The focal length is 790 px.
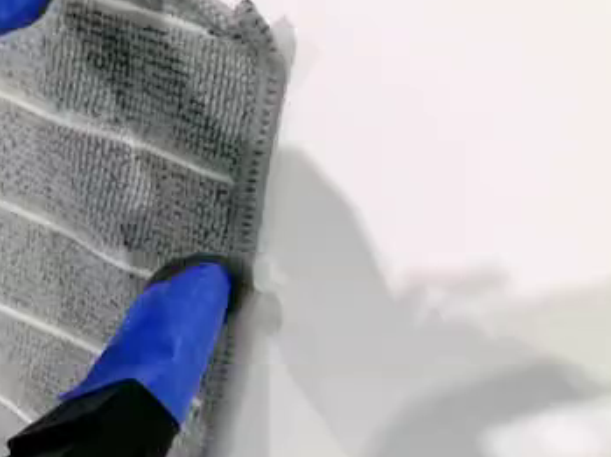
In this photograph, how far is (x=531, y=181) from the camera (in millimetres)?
130

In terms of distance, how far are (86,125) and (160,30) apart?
1.11 inches

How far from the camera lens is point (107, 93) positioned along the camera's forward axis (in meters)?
0.157

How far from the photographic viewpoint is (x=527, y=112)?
12.7 centimetres

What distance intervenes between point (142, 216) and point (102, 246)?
0.54 inches

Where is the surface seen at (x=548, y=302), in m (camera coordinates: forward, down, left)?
(0.133, 0.012, -0.040)

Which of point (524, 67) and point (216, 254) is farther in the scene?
point (216, 254)

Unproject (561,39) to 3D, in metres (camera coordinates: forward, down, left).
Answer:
(0.122, -0.029, -0.039)

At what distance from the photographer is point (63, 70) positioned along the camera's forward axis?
16.0cm

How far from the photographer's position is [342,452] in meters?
0.162

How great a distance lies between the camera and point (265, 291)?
15.6cm

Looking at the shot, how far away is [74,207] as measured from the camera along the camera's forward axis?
0.556 ft

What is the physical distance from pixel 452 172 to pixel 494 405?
0.139 feet

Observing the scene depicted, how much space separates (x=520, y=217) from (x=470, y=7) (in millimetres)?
35

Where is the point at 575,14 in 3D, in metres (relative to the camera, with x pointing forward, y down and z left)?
(0.120, -0.032, -0.041)

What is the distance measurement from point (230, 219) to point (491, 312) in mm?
52

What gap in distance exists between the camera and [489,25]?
0.124 meters

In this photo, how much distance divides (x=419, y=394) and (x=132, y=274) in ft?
0.213

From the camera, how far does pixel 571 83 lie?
123 millimetres
